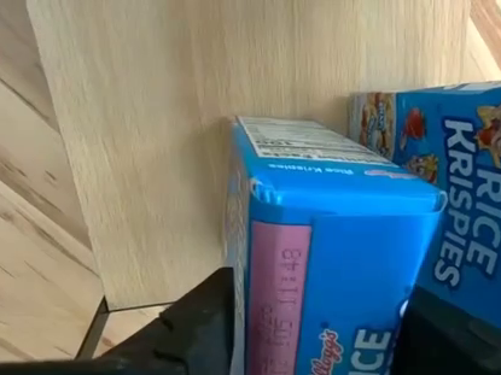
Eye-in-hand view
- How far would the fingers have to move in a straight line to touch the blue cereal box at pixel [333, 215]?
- 42 mm.
